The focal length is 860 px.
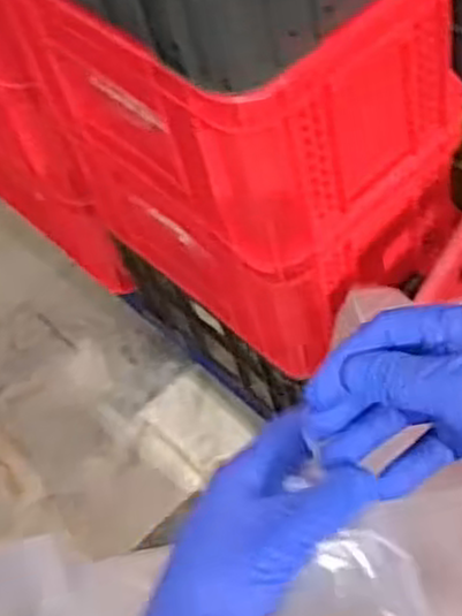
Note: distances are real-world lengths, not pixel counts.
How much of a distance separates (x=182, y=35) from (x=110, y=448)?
38.86 inches

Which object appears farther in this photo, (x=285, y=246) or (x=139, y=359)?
(x=139, y=359)

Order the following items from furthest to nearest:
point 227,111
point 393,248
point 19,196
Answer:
point 19,196 > point 393,248 > point 227,111

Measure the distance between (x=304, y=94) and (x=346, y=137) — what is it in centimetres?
9.3

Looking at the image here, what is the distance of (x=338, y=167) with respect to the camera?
0.930 meters

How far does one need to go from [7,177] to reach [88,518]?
2.001 feet

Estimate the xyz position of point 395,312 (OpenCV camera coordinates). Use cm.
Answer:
(7.4, 0.2, 38.2)

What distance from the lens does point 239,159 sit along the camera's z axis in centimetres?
85.4

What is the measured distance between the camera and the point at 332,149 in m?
0.909

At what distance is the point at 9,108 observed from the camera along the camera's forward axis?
1268 millimetres

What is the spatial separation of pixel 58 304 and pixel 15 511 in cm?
45.8

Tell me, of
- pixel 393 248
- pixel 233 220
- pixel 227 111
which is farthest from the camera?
pixel 393 248

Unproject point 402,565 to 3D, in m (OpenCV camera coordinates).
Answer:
(0.081, 0.120, 0.412)

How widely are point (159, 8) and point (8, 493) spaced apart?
1089 millimetres

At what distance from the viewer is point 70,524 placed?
1548mm

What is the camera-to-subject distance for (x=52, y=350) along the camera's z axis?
1778mm

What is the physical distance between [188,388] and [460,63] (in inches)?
33.92

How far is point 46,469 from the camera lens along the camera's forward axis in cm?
170.5

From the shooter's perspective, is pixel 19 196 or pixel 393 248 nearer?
pixel 393 248

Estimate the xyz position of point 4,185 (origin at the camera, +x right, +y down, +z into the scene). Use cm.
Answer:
(-40.8, -22.8, 163.8)

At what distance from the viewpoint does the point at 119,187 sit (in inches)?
48.43

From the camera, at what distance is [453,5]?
922mm

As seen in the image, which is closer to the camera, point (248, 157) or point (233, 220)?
point (248, 157)
